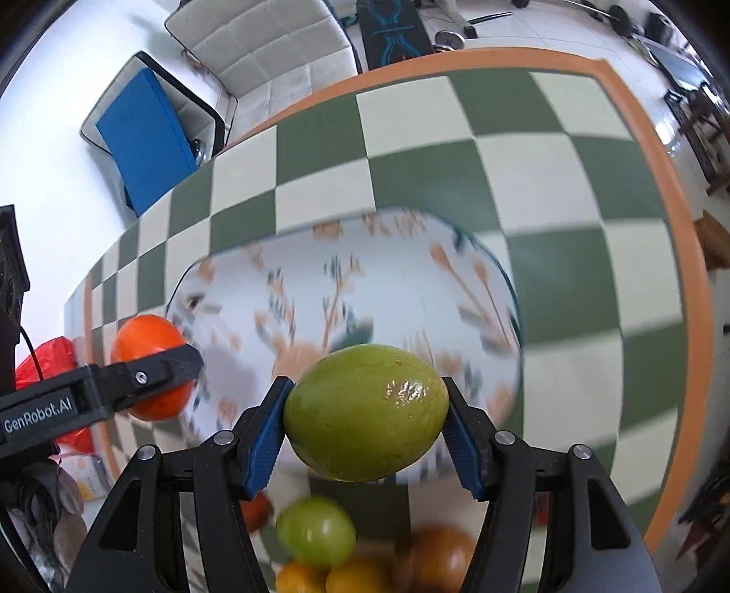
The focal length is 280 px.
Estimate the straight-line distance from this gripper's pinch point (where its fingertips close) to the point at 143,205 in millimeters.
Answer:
1071

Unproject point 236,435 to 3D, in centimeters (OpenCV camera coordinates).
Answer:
(-3.9, 3.9, 7.4)

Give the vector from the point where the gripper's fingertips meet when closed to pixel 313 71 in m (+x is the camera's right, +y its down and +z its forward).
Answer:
(-0.172, -0.855, 0.569)

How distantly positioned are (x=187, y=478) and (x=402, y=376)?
7.3 centimetres

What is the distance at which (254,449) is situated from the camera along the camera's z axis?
69 millimetres

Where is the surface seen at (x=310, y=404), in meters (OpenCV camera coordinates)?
(-0.018, 0.032, 0.089)

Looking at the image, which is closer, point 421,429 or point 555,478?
point 555,478

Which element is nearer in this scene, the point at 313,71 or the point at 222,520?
the point at 222,520

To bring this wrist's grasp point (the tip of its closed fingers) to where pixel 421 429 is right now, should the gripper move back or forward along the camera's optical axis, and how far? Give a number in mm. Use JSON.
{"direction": "back", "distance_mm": 46}

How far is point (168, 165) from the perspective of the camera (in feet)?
2.144

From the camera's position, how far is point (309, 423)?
0.286 ft

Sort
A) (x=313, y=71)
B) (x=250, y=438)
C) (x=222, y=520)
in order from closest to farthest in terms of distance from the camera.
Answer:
(x=222, y=520)
(x=250, y=438)
(x=313, y=71)

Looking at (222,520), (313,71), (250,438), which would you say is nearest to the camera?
(222,520)

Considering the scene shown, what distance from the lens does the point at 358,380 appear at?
86 mm

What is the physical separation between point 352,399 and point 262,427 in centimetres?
3.0

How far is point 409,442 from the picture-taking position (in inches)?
3.21

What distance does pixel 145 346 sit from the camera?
5.51 inches

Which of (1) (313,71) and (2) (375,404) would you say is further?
(1) (313,71)

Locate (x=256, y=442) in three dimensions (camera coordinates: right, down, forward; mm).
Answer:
(-31, 39, 72)

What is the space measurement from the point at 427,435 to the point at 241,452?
59 millimetres

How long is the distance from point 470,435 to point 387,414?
2.7 centimetres

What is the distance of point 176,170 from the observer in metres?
0.671

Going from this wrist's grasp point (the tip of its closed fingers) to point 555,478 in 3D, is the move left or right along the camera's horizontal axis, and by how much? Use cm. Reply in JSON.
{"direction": "right", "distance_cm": 5.4}

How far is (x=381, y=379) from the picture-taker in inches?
3.37

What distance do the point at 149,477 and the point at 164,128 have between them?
986mm

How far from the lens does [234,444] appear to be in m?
0.069
